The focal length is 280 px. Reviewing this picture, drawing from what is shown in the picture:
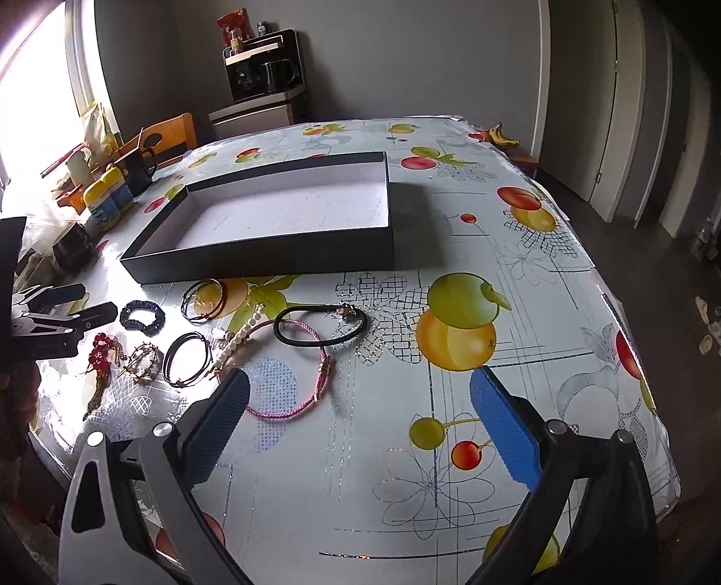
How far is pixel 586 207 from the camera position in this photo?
1541 mm

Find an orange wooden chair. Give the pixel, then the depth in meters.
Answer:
[174,135], 0.657 meters

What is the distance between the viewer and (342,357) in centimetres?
17.5

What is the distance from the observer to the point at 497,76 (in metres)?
0.970

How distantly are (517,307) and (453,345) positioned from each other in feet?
0.208

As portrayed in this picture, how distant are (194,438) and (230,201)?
357mm

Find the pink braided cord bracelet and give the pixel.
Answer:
[293,374]

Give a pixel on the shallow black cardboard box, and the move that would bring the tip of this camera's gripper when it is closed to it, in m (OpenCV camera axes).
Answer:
[271, 261], offset (-0.073, -0.065, 0.093)

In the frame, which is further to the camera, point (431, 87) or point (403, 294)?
point (431, 87)

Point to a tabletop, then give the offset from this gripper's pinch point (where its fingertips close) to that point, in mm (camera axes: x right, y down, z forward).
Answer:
(518, 342), offset (109, -4, 36)

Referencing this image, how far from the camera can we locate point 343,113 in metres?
1.252

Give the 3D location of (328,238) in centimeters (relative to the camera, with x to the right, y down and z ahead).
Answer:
(-2.1, -4.2, 20.0)

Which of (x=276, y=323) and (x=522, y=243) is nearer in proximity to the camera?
(x=276, y=323)

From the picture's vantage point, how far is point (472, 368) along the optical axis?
6.24 inches

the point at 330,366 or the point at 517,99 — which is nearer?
the point at 330,366

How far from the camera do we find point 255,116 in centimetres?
96.5

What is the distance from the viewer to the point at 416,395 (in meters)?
0.152

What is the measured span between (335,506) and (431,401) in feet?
0.264

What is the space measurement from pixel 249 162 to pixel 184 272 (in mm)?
332

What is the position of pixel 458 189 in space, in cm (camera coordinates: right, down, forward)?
(12.3, -13.0, 30.5)

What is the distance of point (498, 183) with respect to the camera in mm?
316

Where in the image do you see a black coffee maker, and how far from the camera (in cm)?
(266, 68), 93.2 cm
